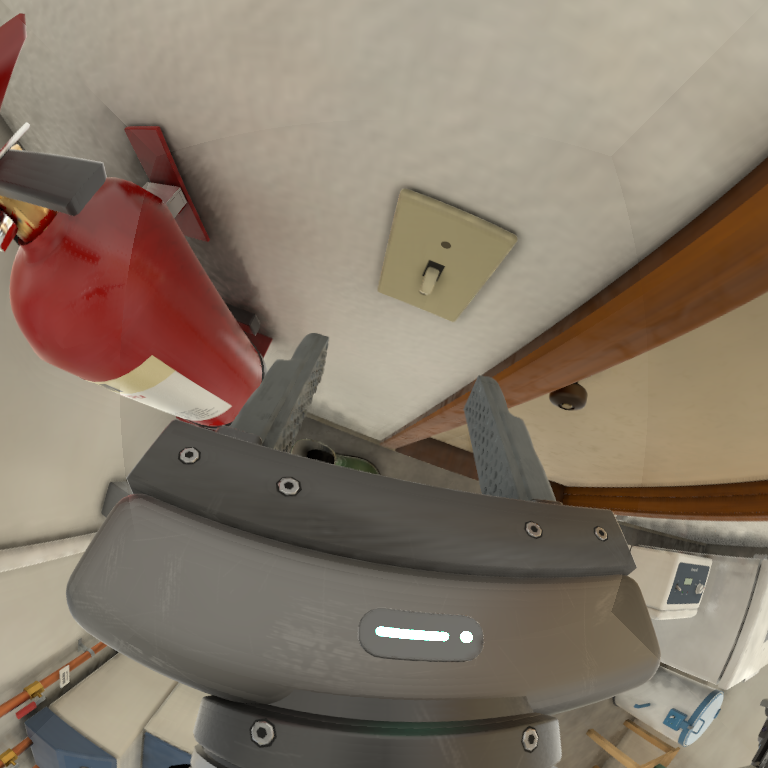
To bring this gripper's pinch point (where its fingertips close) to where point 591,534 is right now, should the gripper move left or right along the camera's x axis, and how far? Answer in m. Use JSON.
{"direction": "right", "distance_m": 0.041}

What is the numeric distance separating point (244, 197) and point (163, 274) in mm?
85

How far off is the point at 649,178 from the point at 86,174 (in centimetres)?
22.2

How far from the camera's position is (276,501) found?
5.4 centimetres

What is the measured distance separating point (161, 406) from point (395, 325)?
0.821ft

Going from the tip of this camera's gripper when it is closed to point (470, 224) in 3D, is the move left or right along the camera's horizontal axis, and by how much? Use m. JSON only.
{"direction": "right", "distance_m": 0.040}

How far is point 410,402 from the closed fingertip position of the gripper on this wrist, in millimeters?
435

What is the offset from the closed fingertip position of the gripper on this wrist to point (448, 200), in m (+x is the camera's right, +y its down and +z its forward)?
(0.027, -0.094, 0.008)

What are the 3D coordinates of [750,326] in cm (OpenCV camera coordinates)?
(36.1, -5.7, 18.5)

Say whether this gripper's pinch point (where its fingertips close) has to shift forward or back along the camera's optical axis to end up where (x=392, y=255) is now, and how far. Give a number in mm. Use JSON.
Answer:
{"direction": "forward", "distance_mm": 63}

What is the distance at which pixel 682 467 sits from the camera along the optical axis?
581mm

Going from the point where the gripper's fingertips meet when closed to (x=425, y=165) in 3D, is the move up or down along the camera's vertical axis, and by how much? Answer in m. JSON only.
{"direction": "up", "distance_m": 0.105}

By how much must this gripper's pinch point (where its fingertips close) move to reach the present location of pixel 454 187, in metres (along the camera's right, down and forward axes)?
(0.029, -0.097, -0.002)

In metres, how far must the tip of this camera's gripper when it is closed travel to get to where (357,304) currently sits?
0.180

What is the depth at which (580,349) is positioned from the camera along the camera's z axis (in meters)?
0.212

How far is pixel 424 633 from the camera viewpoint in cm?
3.9

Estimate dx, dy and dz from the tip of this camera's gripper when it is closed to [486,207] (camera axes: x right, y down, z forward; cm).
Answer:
(4.7, -8.9, 0.3)

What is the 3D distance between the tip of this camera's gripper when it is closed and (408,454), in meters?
1.163

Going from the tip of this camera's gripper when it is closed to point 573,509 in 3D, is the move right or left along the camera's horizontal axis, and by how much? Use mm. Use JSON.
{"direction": "right", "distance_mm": 39}

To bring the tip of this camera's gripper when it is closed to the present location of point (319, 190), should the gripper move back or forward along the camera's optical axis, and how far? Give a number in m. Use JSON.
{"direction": "forward", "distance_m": 0.031}
